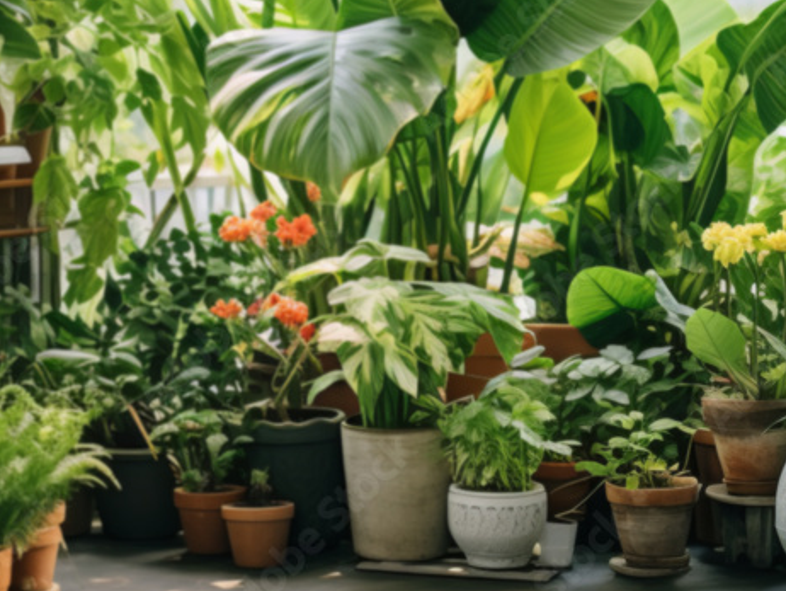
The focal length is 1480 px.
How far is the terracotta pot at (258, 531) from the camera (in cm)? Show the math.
Edge pixels: (220, 513), (294, 513)
Physical span ≈ 16.6 cm
Span in pixels = 294 - 220 = 74 px
Distance from the camera = focal length * physical span / span in pixels = 1480 * 16.6 / 74 = 332.0 cm
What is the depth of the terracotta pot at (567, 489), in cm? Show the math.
Edge pixels: (536, 481), (600, 481)
Physical span ≈ 15.1 cm
Span in pixels = 600 - 536 = 64 px
Distance from the camera = focal length * physical span / span in pixels = 1480 * 15.1 / 64 = 349.2 cm
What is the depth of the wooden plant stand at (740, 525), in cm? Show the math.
Edge pixels: (706, 487), (771, 566)
Physical span ≈ 22.8 cm
Span in pixels = sqrt((771 - 706)^2 + (566 - 487)^2) = 102 px
Distance from the camera = focal length * physical span / span in pixels = 1480 * 22.8 / 102 = 330.8 cm
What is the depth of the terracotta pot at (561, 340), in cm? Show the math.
Edge pixels: (525, 324), (597, 351)
Physical span ≈ 19.7 cm
Span in pixels = sqrt((597 - 525)^2 + (351 - 324)^2) = 77 px
Distance from the camera = focal length * physical span / span in pixels = 1480 * 19.7 / 77 = 378.6 cm
